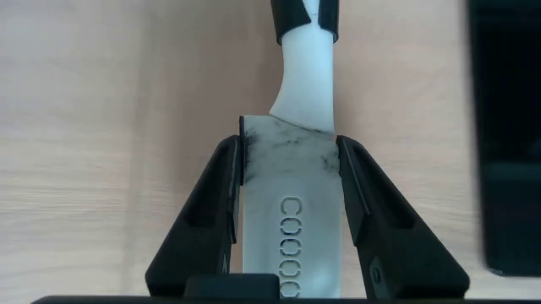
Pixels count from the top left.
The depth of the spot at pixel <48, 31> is 18.5 cm.
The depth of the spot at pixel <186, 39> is 18.7 cm.
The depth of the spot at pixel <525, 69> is 18.4 cm.
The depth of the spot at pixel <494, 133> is 17.7 cm.
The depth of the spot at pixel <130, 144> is 17.2 cm.
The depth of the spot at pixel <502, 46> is 18.7 cm.
